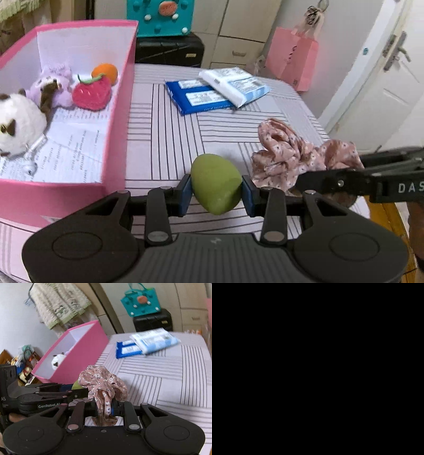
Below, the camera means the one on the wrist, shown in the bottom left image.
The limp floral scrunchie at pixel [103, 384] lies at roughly 12.8 cm from the camera.
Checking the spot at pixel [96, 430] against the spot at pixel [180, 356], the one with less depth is the spot at pixel [96, 430].
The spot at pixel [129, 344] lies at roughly 33.7 cm from the camera.
